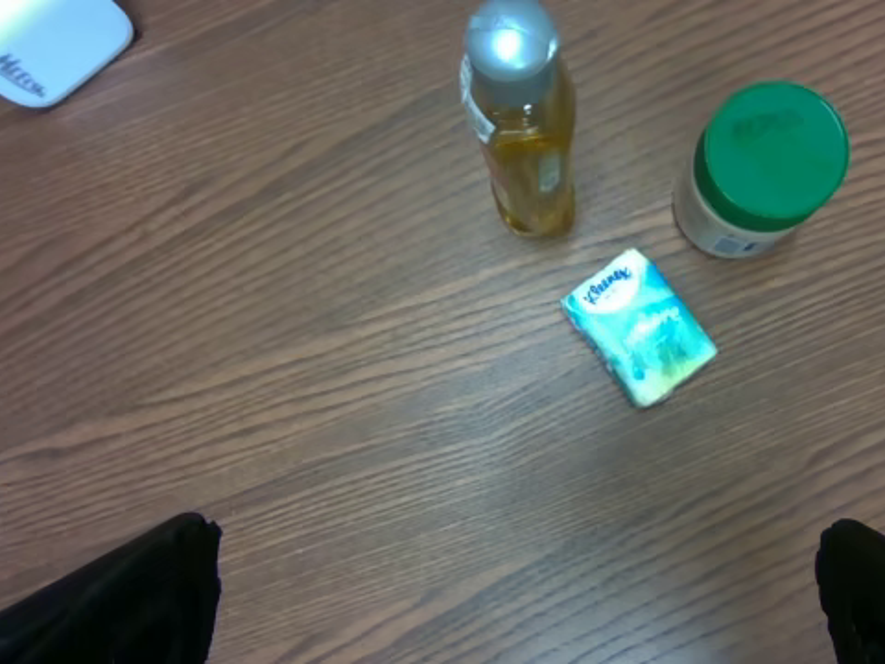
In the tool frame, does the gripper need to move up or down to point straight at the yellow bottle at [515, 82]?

up

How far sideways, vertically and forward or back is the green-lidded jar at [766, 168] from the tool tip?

right 0.103m, then up 0.026m, then forward 0.204m

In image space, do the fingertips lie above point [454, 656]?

yes

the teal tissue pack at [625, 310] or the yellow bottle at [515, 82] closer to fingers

the yellow bottle

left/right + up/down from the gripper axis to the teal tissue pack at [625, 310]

right 0.048m, then down 0.053m

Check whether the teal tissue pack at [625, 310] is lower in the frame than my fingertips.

no

